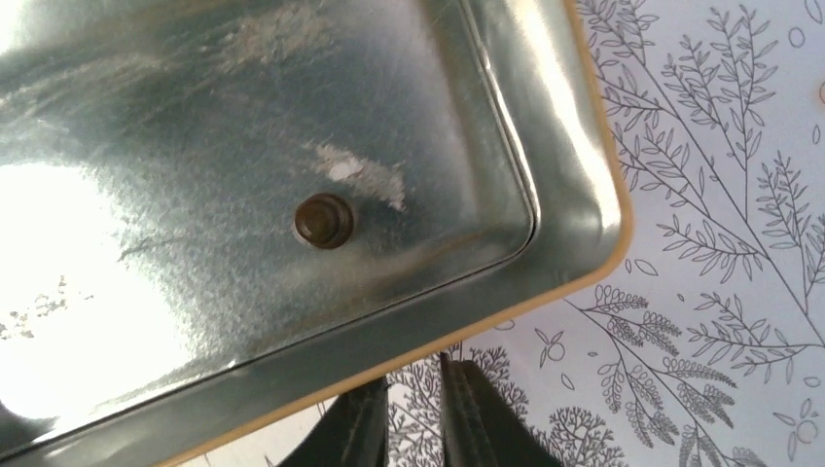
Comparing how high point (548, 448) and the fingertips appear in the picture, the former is lower.
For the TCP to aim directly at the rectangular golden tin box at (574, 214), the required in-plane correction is 0.045 meters right and 0.024 meters up.
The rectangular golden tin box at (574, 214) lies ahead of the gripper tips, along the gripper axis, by 0.046 meters.
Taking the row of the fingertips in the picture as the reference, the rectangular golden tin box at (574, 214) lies above it.
